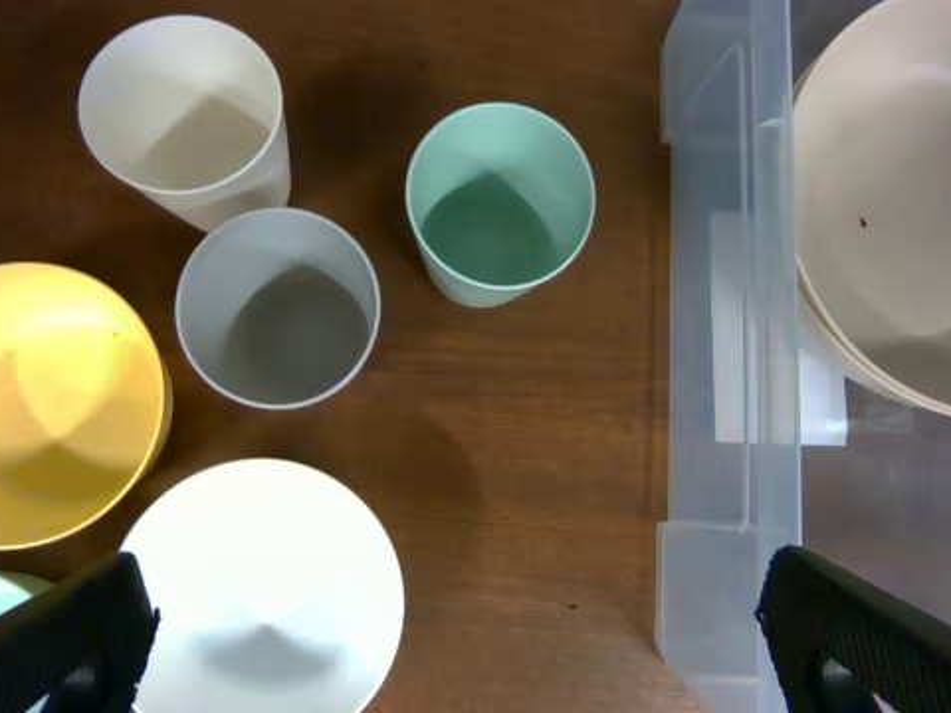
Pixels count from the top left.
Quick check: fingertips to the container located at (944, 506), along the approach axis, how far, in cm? Still 19.8 centimetres.
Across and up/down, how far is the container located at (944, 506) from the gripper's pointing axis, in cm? The gripper should go 25.5 centimetres right and 14.6 centimetres down.
